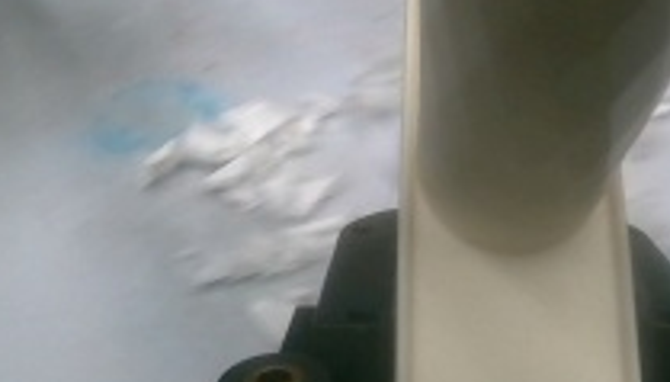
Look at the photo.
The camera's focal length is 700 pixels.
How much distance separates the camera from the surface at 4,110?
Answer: 32.3 cm
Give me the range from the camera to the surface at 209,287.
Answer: 25.2 cm
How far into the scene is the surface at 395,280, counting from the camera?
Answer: 8.8 cm
